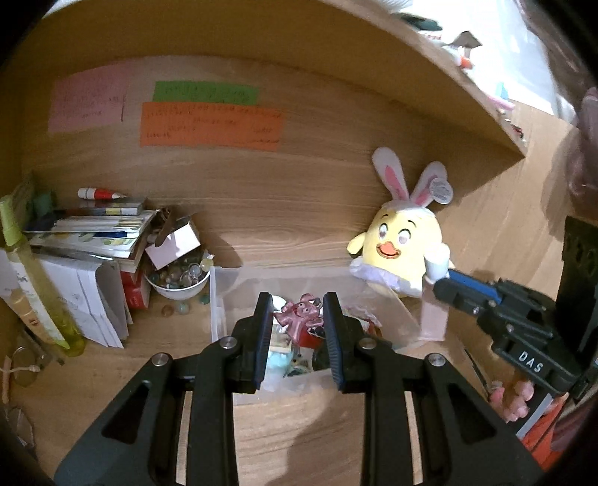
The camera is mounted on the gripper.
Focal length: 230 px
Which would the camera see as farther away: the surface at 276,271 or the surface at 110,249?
That would be the surface at 276,271.

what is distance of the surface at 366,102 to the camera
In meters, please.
0.321 meters from the camera.

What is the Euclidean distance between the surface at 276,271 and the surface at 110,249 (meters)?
Around 0.213 meters, point to point.

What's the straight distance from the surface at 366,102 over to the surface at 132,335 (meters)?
~0.501 meters

